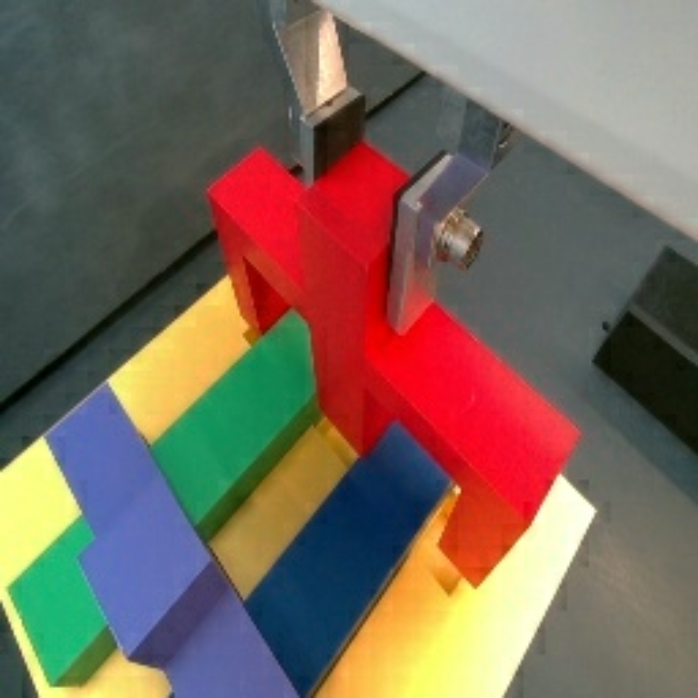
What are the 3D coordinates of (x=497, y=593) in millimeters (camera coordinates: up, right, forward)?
(-86, 75, 202)

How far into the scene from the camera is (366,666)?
189mm

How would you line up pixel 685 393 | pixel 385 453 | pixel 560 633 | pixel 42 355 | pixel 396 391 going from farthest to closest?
pixel 42 355
pixel 685 393
pixel 560 633
pixel 385 453
pixel 396 391

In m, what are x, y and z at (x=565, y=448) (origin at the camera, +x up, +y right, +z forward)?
(-0.023, 0.070, 0.132)

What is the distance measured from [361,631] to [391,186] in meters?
0.148

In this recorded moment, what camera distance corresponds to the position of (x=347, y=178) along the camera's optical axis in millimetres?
138

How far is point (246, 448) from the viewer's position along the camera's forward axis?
0.201m

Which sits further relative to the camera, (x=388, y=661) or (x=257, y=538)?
(x=257, y=538)

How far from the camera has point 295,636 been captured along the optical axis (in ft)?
0.549

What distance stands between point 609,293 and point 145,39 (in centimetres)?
39.9

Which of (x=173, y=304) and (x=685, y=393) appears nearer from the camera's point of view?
(x=685, y=393)

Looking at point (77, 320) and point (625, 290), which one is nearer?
point (77, 320)

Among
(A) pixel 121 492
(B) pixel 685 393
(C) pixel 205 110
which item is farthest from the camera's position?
(C) pixel 205 110

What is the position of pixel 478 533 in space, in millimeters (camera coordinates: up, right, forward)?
(-48, 48, 150)

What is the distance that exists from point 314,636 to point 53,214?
0.280 metres

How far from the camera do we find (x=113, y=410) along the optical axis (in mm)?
190

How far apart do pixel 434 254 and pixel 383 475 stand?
100mm

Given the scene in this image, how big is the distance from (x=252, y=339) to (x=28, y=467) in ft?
0.420

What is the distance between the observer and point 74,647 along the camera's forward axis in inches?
6.54

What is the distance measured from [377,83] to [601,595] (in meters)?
0.386

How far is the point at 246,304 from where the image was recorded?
8.93 inches

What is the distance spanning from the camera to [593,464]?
0.947 feet

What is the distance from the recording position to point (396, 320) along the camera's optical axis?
0.445 ft
